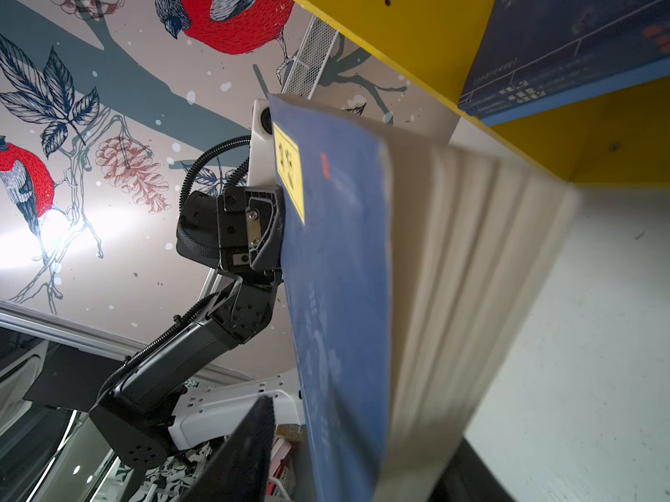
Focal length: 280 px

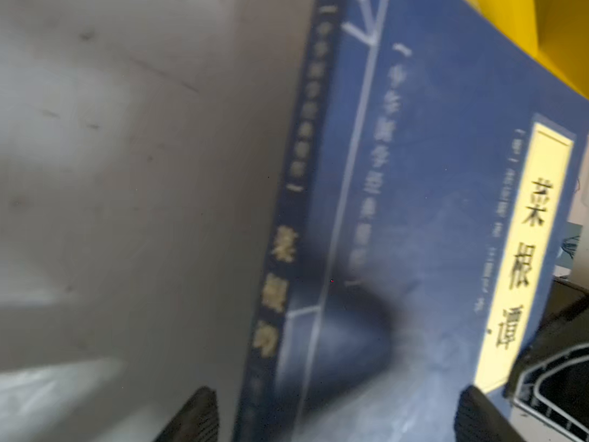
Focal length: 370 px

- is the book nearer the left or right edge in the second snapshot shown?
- right
